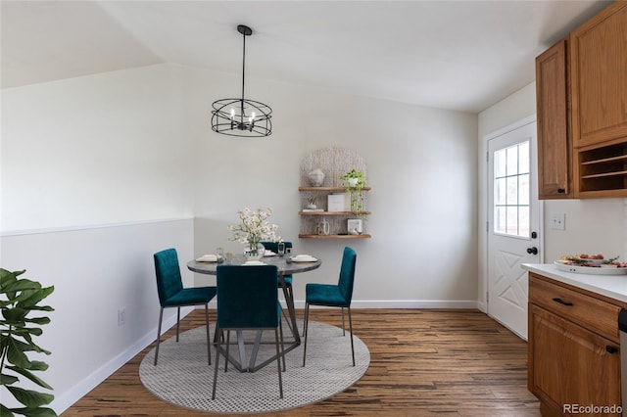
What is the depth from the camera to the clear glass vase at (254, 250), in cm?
317.8
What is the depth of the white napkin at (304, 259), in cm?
301.0
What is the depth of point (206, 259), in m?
3.04
